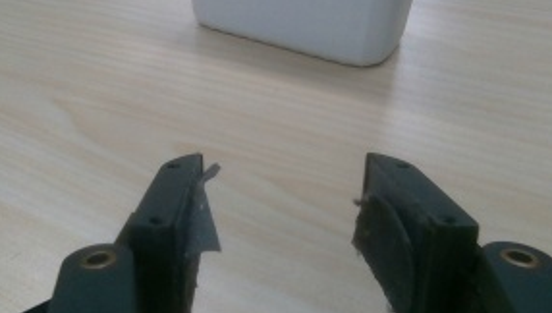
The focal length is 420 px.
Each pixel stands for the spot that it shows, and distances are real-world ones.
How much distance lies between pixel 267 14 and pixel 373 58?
0.074 metres

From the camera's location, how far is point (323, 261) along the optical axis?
16.6 cm

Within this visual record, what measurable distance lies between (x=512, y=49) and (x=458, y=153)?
12.3 centimetres

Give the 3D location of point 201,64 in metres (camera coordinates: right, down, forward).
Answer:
(-0.048, -0.059, 0.266)

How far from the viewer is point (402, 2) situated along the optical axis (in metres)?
0.241

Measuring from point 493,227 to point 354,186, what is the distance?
0.196ft

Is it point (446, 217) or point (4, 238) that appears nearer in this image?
point (446, 217)

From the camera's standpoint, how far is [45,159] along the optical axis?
19.9 cm

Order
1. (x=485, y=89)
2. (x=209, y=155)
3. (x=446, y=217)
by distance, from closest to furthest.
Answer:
(x=446, y=217)
(x=209, y=155)
(x=485, y=89)

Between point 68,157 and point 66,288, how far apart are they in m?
0.161

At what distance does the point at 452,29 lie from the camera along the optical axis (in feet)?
1.012

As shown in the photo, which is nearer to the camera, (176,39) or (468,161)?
(468,161)

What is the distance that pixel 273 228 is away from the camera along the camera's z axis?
6.94 inches

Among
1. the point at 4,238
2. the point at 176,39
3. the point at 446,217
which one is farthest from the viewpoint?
the point at 176,39

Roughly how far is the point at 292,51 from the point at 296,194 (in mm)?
126

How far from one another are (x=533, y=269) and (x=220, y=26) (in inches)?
10.50

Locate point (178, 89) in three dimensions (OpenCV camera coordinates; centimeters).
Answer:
(-5.8, -3.9, 24.6)

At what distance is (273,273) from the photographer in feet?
0.529

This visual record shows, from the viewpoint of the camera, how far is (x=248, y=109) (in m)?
0.235

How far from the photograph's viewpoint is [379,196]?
3.71 inches

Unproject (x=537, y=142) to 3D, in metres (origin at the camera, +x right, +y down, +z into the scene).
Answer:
(0.135, -0.007, 0.227)

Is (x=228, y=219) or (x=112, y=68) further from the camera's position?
(x=112, y=68)

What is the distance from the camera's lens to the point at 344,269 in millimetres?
165
